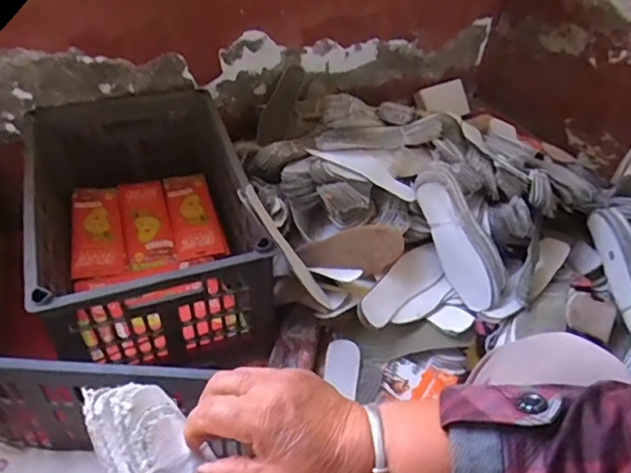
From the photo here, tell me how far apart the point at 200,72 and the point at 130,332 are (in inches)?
24.43

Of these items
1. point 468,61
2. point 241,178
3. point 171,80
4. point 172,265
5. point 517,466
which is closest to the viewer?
point 517,466

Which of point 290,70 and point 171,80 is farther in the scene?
point 290,70

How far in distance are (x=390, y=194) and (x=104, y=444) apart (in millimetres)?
681

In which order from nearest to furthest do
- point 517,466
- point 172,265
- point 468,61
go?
1. point 517,466
2. point 172,265
3. point 468,61

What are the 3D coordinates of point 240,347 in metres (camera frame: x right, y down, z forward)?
(-0.133, 0.195, 0.942)

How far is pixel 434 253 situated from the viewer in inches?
36.16

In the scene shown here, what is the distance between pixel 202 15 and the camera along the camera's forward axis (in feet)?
3.58

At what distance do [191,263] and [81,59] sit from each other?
0.44 metres

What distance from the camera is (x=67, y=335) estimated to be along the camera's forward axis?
0.77m

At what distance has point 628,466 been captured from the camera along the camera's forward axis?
0.976ft

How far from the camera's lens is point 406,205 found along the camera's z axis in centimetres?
95.1

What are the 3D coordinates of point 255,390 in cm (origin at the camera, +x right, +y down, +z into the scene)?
(-3.7, 9.5, 33.0)

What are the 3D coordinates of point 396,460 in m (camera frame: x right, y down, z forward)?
(0.048, 0.133, 0.316)

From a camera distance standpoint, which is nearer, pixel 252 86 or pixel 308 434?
pixel 308 434

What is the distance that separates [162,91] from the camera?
114.2 cm

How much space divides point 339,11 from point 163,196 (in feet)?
2.01

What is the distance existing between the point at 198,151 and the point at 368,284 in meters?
0.53

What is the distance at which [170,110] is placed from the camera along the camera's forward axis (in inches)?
44.72

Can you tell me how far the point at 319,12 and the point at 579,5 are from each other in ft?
2.46

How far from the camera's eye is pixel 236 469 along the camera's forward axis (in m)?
0.33

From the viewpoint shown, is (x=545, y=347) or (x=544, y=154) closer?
(x=545, y=347)

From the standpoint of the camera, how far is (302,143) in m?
1.09
